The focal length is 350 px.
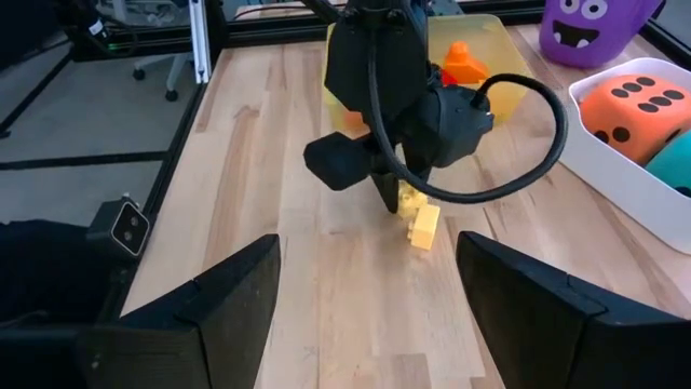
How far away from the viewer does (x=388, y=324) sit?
30.3 centimetres

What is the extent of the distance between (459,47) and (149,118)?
6.457ft

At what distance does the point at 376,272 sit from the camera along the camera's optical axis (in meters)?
0.336

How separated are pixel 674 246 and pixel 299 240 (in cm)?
35.9

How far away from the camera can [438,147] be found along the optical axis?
0.877 ft

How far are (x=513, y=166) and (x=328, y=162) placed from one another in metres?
0.243

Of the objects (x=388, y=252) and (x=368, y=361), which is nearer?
(x=368, y=361)

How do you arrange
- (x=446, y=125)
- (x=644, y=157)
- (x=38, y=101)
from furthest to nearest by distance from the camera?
(x=38, y=101), (x=644, y=157), (x=446, y=125)

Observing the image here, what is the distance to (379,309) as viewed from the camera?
0.313 meters

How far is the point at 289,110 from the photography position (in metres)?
0.509

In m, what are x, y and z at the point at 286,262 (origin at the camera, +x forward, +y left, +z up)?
(0.350, 0.057, -0.070)

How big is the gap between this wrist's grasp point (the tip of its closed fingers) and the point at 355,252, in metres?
0.246

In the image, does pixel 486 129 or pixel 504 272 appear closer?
pixel 504 272

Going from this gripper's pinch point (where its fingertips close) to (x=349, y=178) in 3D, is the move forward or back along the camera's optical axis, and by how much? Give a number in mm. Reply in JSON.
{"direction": "forward", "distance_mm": 187}

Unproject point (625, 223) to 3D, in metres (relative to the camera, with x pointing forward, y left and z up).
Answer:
(0.352, -0.286, -0.032)

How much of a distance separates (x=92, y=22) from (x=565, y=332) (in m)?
0.800

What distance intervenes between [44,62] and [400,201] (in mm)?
3226

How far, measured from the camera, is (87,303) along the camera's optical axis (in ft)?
1.187

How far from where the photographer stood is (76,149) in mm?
1838

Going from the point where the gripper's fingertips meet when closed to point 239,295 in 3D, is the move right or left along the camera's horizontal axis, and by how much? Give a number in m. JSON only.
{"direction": "left", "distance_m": 0.032}

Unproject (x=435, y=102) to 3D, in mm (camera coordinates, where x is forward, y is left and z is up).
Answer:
(262, -69, 67)

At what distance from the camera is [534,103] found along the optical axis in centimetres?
48.5

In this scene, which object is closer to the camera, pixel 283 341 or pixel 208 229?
pixel 283 341

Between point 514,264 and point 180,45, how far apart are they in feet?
2.371

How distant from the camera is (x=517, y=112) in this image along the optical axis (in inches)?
18.67

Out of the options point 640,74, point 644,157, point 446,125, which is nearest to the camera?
point 446,125

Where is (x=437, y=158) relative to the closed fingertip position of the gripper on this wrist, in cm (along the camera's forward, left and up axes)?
(16.8, -6.4, 4.5)
